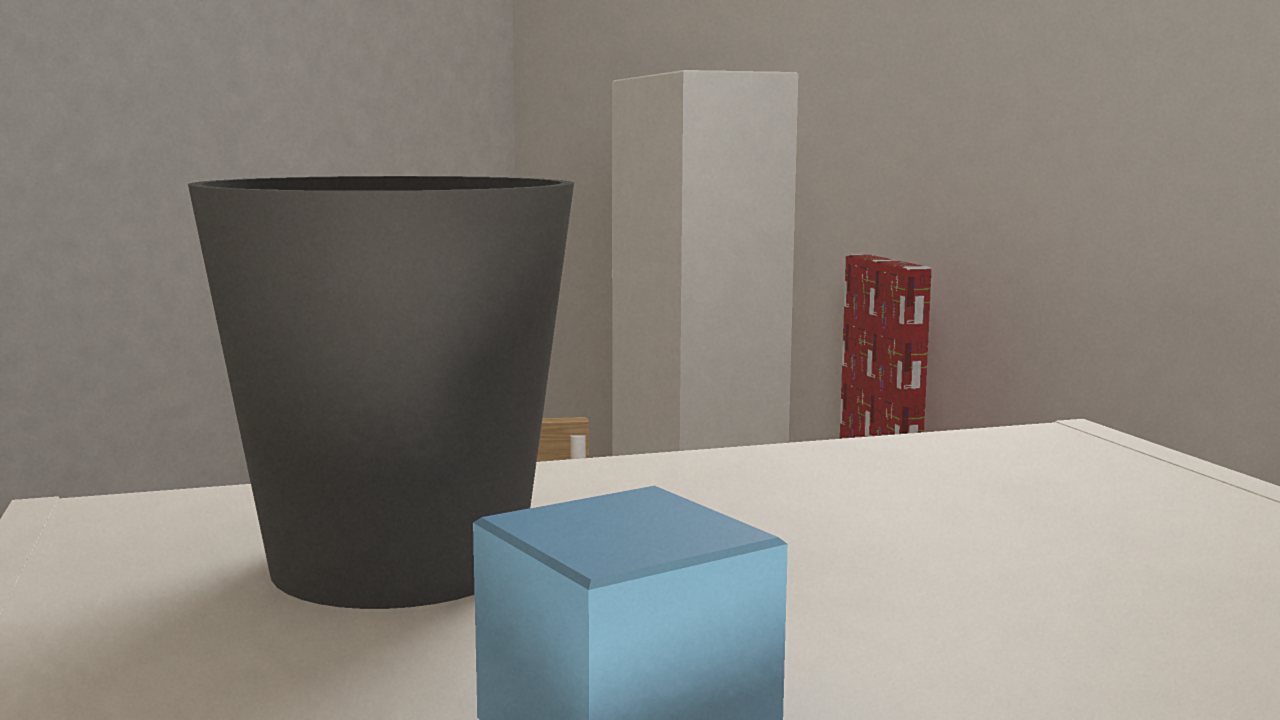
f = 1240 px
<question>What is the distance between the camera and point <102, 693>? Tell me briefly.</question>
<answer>The estimated depth of point <102, 693> from the camera is 24.6 centimetres.</answer>
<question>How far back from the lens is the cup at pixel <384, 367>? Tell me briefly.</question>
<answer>In camera coordinates, the cup at pixel <384, 367> has a depth of 27.2 centimetres.</answer>
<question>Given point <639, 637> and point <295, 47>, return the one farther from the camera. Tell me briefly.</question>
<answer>Depth comparison of point <639, 637> and point <295, 47>: the farther is point <295, 47>.</answer>
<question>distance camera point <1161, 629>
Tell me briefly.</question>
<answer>From the viewpoint of this photo, point <1161, 629> is 28.0 centimetres away.</answer>
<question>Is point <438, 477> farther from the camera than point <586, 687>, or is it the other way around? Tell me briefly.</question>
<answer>Between point <438, 477> and point <586, 687>, the more distant from the lens is point <438, 477>.</answer>
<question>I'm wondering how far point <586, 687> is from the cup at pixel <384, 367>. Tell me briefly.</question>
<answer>The estimated distance from point <586, 687> to the cup at pixel <384, 367> is 10.1 centimetres.</answer>
